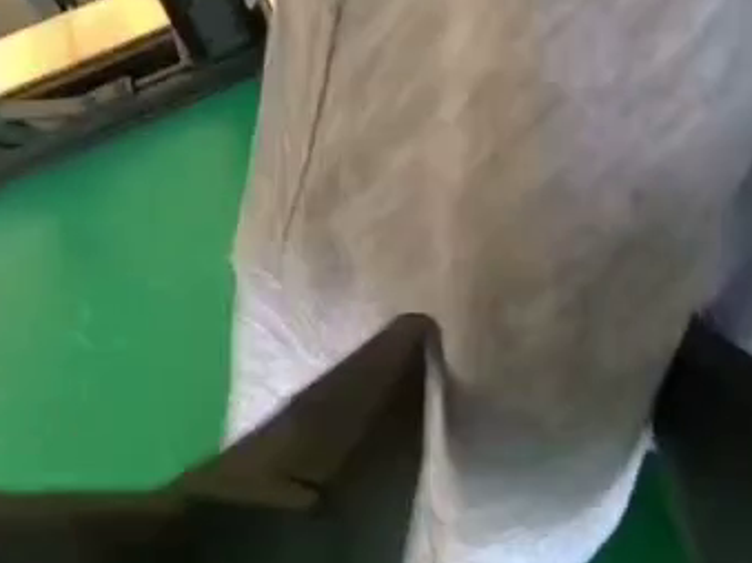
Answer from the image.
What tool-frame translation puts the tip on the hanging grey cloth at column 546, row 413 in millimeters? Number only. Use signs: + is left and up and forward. (-2, -6, -7)
